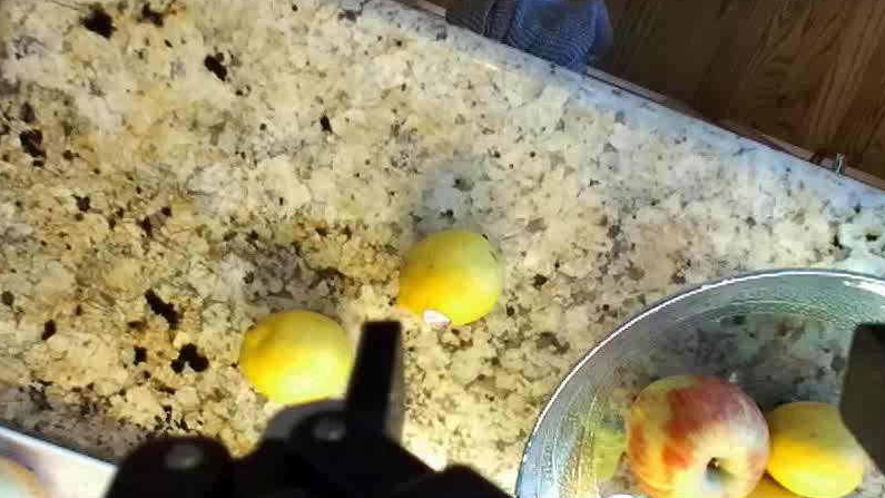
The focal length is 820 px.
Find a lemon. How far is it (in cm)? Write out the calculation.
Pixel: (453, 273)
Endpoints: (401, 272), (502, 281)
Apparent size = sqrt((502 - 401)**2 + (281 - 272)**2) = 101 px
Physical size ~ 6.1 cm
Distance = focal length * physical size / apparent size = 820 * 6.1 / 101 = 49.5 cm
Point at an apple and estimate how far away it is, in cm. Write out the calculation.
Pixel: (696, 423)
Endpoints: (627, 444), (768, 444)
Apparent size = 768 - 627 = 141 px
Physical size ~ 8.0 cm
Distance = focal length * physical size / apparent size = 820 * 8.0 / 141 = 46.5 cm
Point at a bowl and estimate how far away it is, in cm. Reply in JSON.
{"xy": [755, 329], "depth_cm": 51.9}
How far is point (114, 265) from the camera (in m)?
0.56
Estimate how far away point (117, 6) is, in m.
0.51
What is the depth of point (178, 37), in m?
0.51
